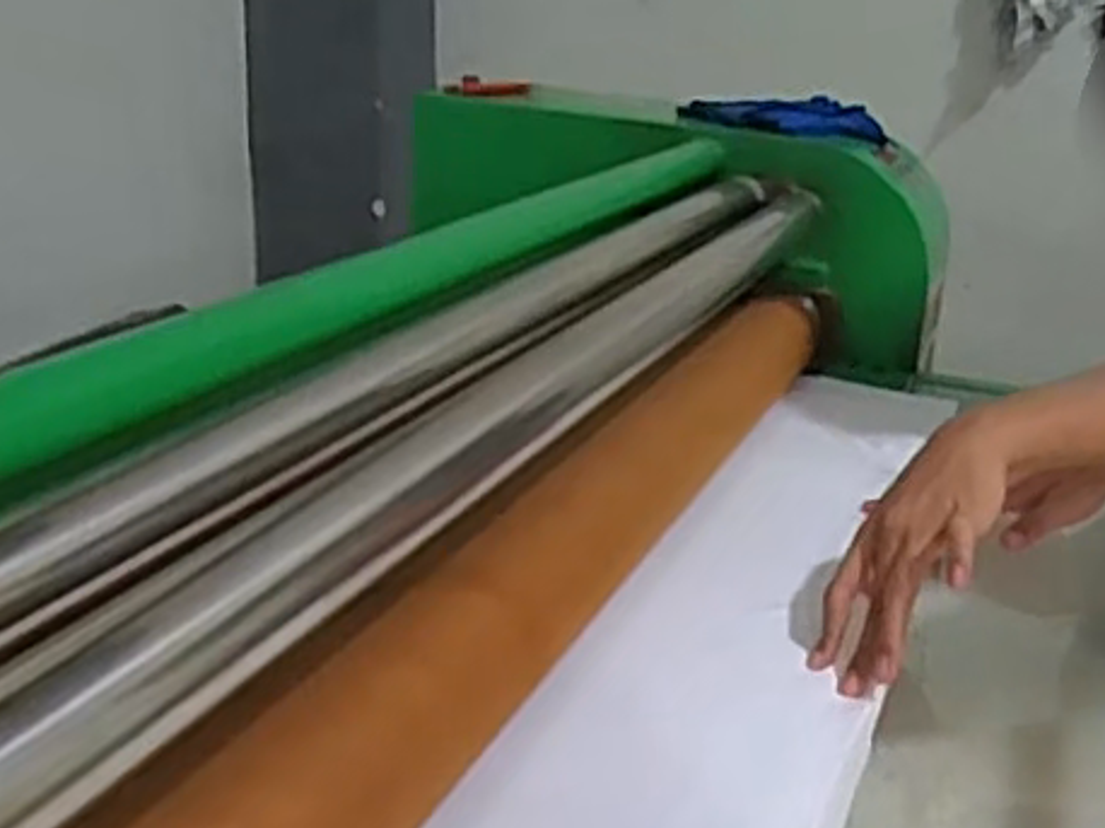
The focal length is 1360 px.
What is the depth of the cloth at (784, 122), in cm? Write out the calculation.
Endpoints: (676, 108), (888, 135)
Physical size ≈ 24.5 cm
Apparent size = √((888 - 676)² + (135 - 108)²) = 214 px
Distance = focal length · physical size / apparent size = 1360 · 24.5 / 214 = 155.7 cm
